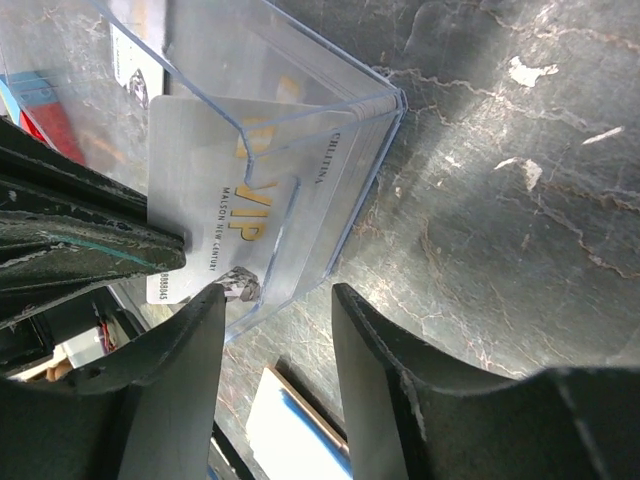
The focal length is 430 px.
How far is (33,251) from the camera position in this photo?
0.106 meters

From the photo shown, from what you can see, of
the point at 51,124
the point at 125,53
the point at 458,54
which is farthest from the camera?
the point at 51,124

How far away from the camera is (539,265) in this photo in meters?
0.124

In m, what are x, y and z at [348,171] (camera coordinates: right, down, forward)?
(0.009, -0.022, 0.139)

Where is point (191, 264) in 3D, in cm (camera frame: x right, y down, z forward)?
(-4.3, 0.8, 14.0)

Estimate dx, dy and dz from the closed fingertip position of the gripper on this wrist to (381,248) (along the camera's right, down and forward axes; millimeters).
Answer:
(37, -15, 14)

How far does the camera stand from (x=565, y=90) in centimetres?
10.5

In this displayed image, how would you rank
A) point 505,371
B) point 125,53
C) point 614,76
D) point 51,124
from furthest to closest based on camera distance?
point 51,124 > point 125,53 > point 505,371 > point 614,76

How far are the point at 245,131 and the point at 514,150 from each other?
70mm

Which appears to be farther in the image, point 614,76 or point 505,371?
point 505,371

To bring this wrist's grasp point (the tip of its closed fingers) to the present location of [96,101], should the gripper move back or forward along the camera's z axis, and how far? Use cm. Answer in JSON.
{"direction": "forward", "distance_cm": 15.3}

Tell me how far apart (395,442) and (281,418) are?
0.198 metres

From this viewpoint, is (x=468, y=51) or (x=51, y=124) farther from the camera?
(x=51, y=124)

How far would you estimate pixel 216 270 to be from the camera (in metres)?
0.147

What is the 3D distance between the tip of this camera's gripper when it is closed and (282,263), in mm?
13

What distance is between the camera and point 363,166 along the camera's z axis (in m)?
0.143

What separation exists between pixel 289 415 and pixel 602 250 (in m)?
0.180

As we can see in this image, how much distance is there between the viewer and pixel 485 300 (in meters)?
0.140

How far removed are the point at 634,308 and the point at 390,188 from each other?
74 mm

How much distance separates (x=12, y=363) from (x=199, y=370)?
0.405 metres

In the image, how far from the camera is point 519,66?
0.110 m

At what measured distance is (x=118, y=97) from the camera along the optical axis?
27.4 cm

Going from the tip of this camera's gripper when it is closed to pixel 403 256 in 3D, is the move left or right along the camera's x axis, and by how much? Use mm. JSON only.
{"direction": "right", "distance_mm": 44}

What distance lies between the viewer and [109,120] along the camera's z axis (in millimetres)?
299

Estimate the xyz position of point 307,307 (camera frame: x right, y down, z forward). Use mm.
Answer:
(-6, 33, 209)

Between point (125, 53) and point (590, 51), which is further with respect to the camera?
point (125, 53)
